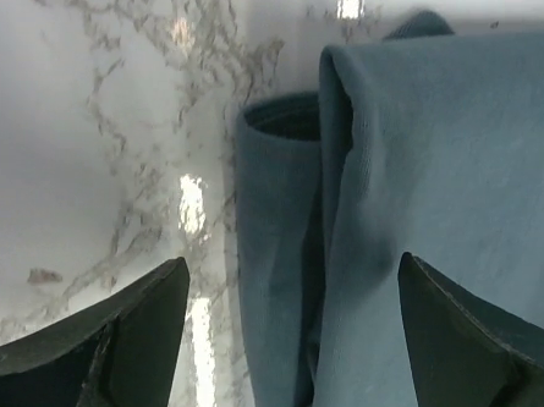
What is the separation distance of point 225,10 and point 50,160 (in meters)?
0.061

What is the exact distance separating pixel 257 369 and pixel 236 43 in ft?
0.396

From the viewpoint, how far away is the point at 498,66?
14.6cm

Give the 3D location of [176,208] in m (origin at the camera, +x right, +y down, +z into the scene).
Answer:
(-0.030, 0.002, 0.151)

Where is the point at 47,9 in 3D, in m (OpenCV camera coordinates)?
(-0.051, -0.044, 0.111)

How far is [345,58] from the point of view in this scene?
0.119 meters

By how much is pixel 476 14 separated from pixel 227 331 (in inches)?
5.94

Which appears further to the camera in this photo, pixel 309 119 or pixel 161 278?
pixel 309 119

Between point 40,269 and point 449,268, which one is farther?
point 449,268

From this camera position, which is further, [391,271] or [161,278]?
[391,271]

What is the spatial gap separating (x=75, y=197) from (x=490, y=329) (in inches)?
4.31

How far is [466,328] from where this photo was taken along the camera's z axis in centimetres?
8.9

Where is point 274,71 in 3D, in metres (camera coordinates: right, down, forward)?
(0.001, -0.040, 0.144)

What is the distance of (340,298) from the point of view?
145 mm

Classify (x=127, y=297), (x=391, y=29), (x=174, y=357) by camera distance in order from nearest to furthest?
1. (x=127, y=297)
2. (x=174, y=357)
3. (x=391, y=29)

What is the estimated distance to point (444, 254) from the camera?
16.8cm

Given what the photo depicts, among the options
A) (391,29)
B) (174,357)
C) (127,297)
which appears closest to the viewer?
(127,297)

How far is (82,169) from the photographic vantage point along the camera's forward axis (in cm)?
13.2

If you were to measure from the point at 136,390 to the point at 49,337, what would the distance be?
0.025 metres

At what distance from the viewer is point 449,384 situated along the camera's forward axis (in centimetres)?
9.9

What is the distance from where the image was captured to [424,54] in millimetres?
134

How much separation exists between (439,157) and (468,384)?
7.1 cm

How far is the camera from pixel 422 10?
0.159m
